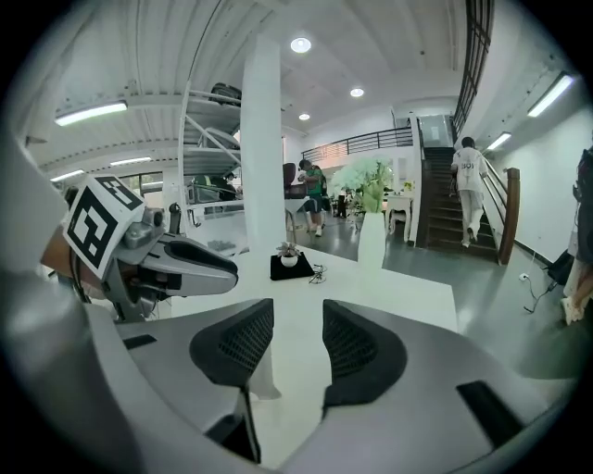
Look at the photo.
Question: What is the depth value of the spot at 293,363? Tell me briefly.
Answer: From the lens, the spot at 293,363 is about 18.1 cm away.

Question: Depth to the spot at 320,223, please. Tell me briefly.
Answer: The spot at 320,223 appears at a camera distance of 280.4 cm.

Question: Answer this for the image: the spot at 221,258 closer to the camera than the spot at 210,126? Reply YES or NO.
Answer: YES

Question: How far is the spot at 172,177 away from the spot at 320,303? Tell me briefly.
Answer: The Euclidean distance from the spot at 172,177 to the spot at 320,303 measures 634.0 cm.

Question: Quick one: depth of the spot at 320,303? Tell me briefly.
Answer: In this image, the depth of the spot at 320,303 is roughly 32.6 cm.

